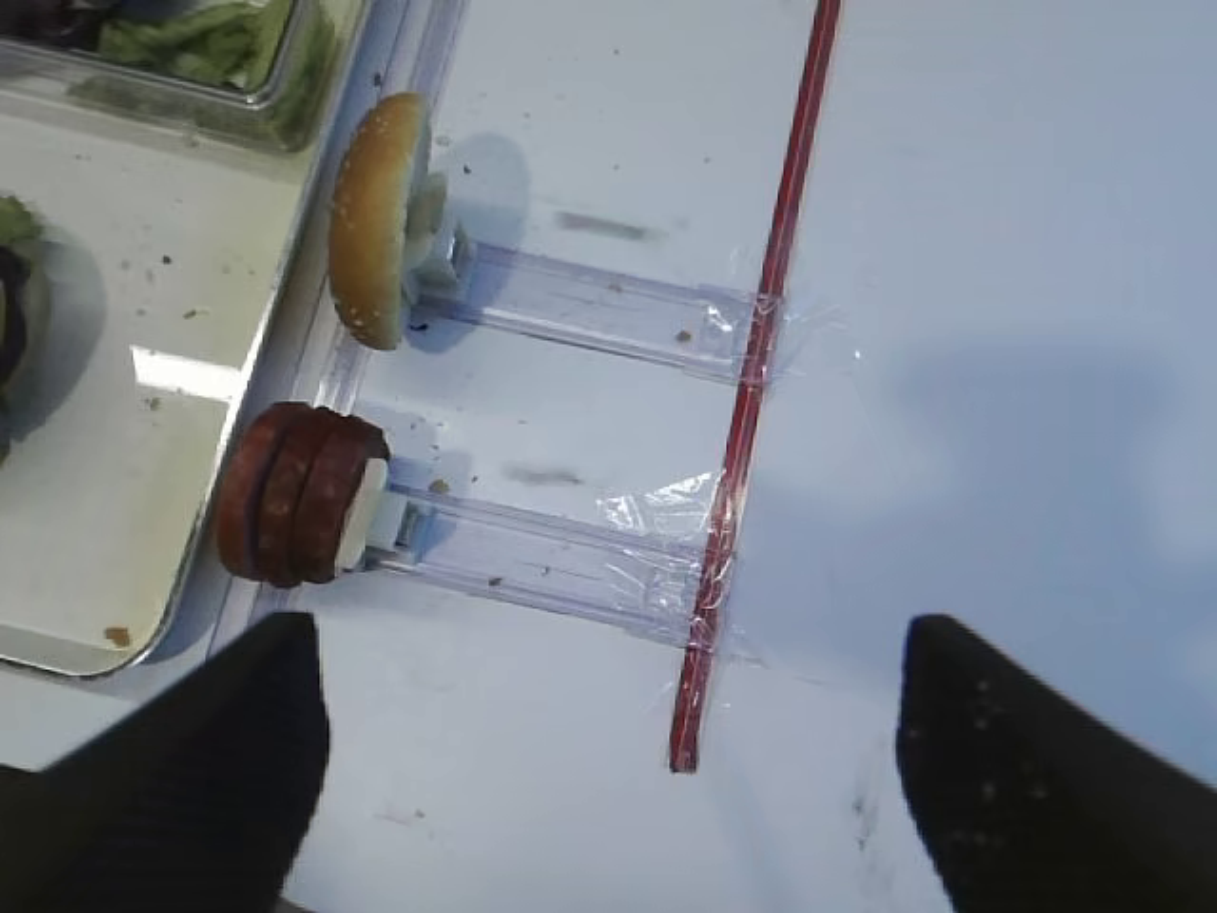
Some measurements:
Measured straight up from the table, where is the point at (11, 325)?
Around 3.4 centimeters.
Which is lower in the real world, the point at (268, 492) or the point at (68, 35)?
The point at (68, 35).
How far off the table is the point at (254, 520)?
Around 5.7 centimeters.
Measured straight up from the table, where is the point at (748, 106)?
Around 0.0 centimeters.
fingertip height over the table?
Around 24.8 centimeters.
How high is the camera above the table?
Around 37.2 centimeters.
